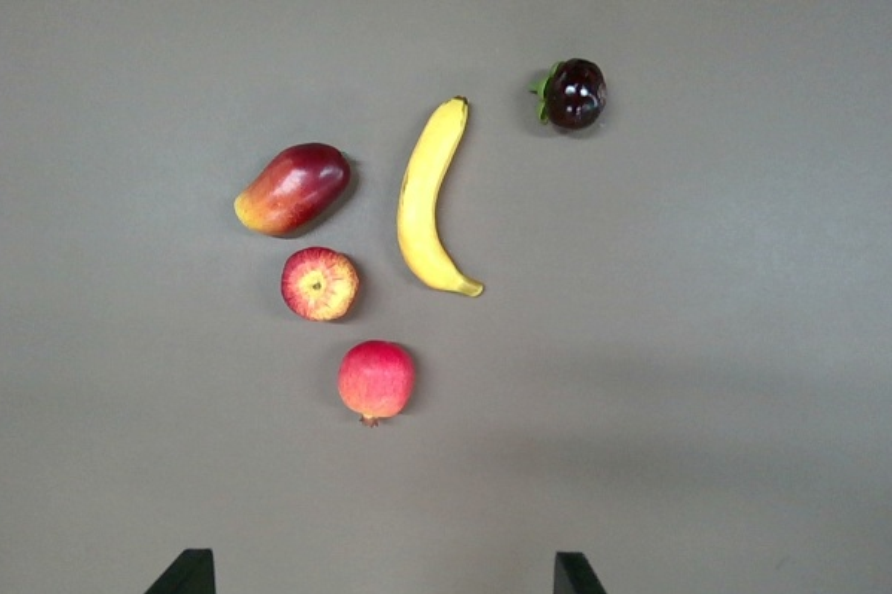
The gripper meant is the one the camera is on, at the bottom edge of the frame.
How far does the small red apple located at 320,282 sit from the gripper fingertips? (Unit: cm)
~42.1 centimetres
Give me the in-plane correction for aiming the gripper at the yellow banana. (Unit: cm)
right by 1.3 centimetres, up by 13.6 centimetres
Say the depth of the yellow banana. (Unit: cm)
~56.7 centimetres
